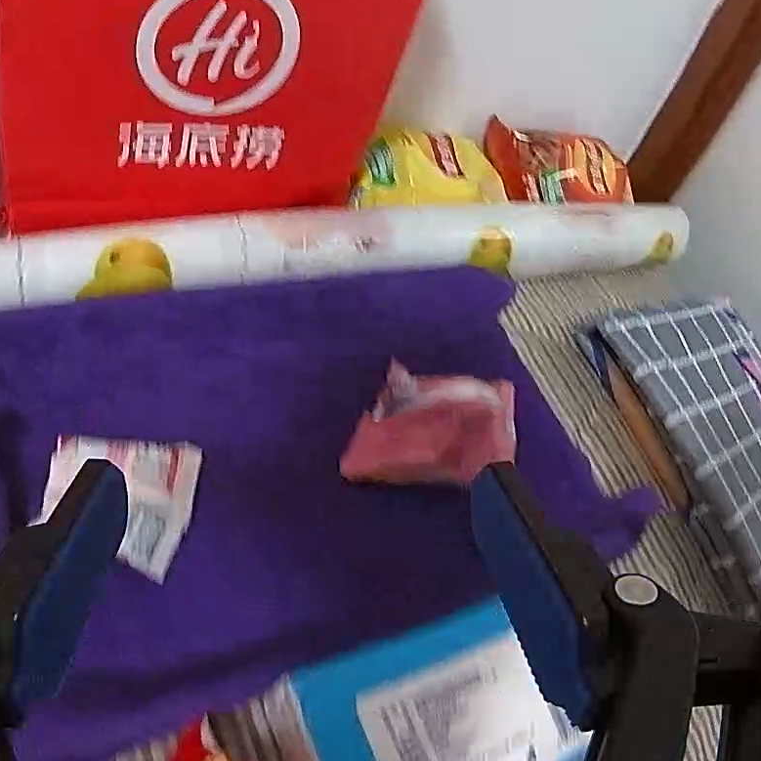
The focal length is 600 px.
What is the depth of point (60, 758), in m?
0.161
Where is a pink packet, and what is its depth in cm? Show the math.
Pixel: (426, 427)
Edge pixels: (426, 481), (431, 376)
Size in the image = sqrt((431 - 426)^2 + (481 - 376)^2) = 105 px
Actual size: about 5.5 cm
Depth = focal length * actual size / size in the image = 600 * 5.5 / 105 = 31.4 cm
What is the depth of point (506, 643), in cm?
20.9
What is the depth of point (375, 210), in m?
0.377
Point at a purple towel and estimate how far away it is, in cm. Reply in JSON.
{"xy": [296, 564], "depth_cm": 27.0}
